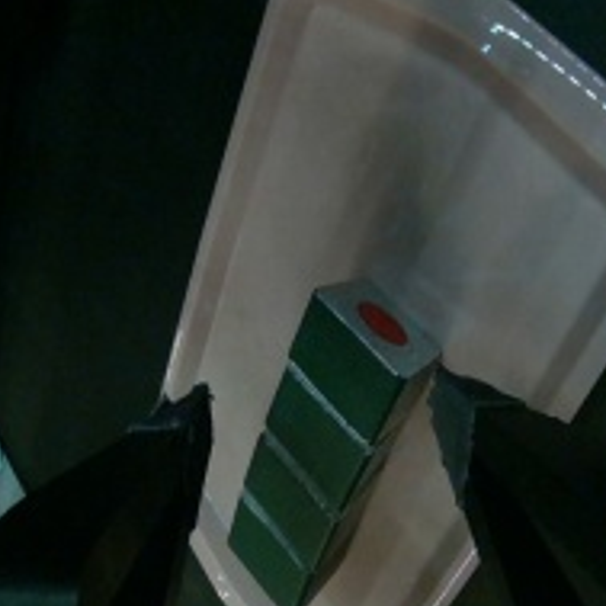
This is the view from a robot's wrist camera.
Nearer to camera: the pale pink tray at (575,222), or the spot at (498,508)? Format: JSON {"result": "spot at (498,508)"}
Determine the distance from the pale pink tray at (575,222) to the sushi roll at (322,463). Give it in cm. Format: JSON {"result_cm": 9.8}
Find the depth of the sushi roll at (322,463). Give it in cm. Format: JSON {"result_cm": 17.5}
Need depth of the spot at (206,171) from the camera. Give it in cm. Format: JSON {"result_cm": 24.3}
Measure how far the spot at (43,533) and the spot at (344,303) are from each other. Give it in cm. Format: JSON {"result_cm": 11.4}
